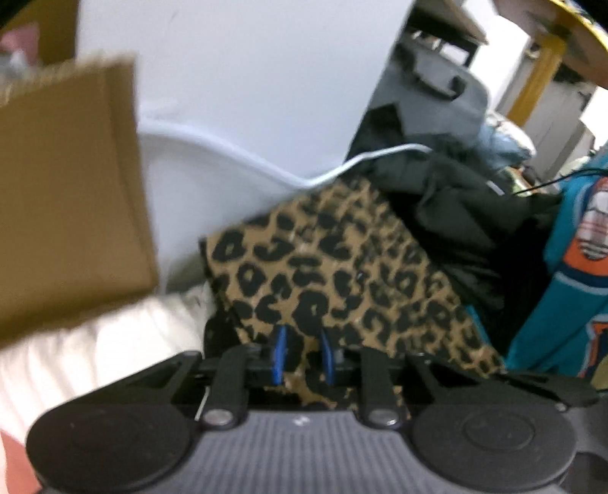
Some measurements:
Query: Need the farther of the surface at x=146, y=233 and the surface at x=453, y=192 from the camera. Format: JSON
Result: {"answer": "surface at x=453, y=192"}
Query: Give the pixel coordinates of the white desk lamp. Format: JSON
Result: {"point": null}
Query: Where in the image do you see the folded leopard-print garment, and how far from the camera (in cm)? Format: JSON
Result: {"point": [334, 274], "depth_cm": 18.0}
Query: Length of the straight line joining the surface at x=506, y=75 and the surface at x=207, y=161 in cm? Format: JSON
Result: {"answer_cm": 195.2}
